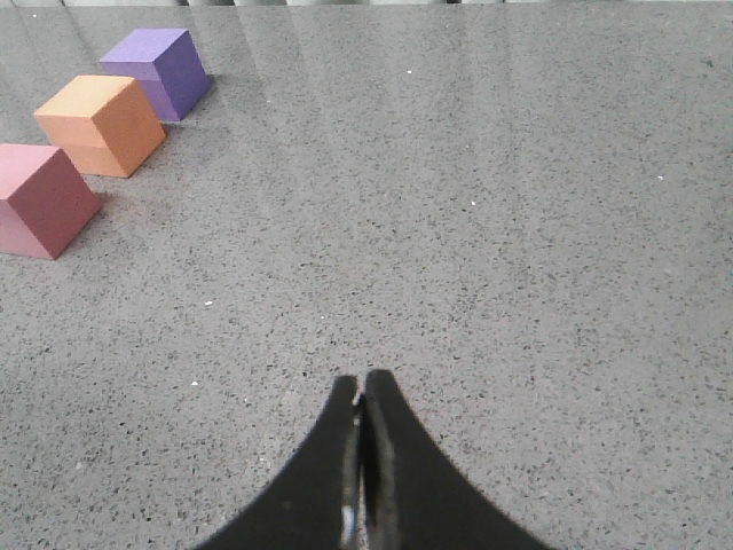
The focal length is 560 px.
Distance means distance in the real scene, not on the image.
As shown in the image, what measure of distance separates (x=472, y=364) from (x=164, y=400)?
172 millimetres

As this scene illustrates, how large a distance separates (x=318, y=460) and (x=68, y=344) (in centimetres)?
33.3

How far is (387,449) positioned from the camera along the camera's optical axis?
8.4cm

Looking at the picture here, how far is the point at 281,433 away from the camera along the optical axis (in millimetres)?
293

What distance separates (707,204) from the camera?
0.35 m

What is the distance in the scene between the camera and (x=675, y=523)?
0.770 ft

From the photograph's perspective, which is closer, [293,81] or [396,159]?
[396,159]

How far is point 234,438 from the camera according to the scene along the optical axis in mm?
295

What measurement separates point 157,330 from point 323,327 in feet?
0.35

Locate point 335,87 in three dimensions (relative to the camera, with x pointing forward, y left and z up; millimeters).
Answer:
(524, 26, 161)

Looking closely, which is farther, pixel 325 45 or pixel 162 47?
pixel 325 45

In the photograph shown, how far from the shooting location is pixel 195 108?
54.1 centimetres

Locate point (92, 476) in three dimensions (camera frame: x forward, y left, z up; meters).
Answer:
(0.295, 0.140, -0.111)

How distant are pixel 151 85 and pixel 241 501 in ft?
1.26

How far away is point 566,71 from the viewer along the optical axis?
477mm

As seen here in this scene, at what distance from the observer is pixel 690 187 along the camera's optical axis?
1.186 ft

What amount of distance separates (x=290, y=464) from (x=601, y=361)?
0.815 ft

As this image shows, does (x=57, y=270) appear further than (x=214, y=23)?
No

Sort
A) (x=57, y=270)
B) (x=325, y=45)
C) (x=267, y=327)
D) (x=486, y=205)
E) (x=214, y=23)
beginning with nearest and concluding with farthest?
(x=267, y=327)
(x=486, y=205)
(x=57, y=270)
(x=325, y=45)
(x=214, y=23)

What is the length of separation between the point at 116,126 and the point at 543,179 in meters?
0.34

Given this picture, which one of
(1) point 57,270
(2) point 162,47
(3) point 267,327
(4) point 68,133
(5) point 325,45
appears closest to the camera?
(3) point 267,327

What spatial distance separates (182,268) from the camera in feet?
1.28

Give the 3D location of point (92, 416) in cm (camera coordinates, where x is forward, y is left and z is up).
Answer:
(32.0, 15.2, -8.7)
